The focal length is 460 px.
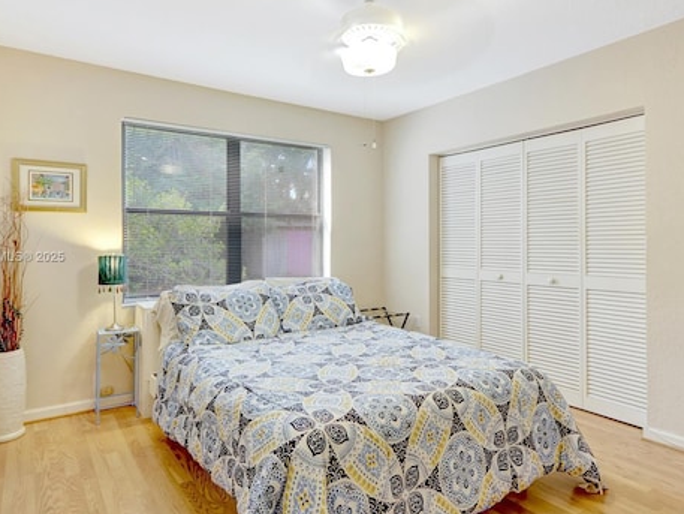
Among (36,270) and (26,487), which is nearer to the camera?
(26,487)

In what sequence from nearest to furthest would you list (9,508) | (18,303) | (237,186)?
(9,508), (18,303), (237,186)

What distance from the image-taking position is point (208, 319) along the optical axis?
2877mm

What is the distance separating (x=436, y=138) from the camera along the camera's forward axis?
4.17 metres

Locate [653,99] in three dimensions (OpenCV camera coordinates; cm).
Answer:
(186, -94, 274)

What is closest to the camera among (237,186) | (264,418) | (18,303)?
(264,418)

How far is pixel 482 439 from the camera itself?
1962mm

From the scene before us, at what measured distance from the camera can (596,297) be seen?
3.17 metres

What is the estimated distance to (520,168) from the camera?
3636 millimetres

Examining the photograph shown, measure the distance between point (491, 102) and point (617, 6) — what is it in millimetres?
1256

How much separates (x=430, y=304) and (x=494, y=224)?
963 mm

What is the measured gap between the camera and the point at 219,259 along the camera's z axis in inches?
155

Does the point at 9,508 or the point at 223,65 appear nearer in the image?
the point at 9,508

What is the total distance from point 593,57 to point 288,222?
8.82 ft

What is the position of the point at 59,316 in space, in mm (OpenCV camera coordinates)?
(-1922, 408, 3204)

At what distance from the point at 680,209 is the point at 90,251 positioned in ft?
12.4

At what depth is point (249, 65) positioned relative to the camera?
3285mm

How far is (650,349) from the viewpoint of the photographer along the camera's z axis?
2785 mm

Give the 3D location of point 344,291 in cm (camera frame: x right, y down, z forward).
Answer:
(3, 27, 362)

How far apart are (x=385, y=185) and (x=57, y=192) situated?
286 cm

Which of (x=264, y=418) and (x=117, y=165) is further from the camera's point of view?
(x=117, y=165)

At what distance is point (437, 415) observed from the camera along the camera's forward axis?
186cm

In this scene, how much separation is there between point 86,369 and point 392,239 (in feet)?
9.39
